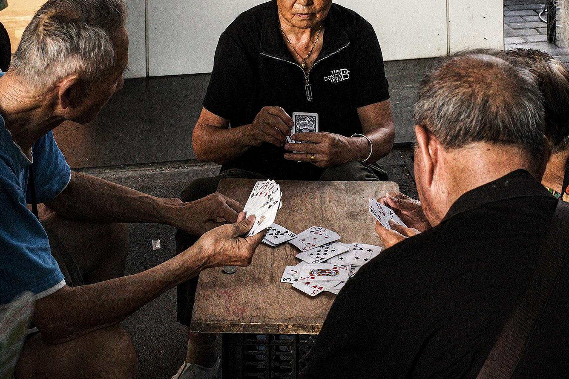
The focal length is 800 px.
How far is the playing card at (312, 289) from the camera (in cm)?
211.7
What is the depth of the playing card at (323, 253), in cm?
230.3
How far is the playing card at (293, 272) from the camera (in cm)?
219.1
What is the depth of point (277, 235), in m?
2.412
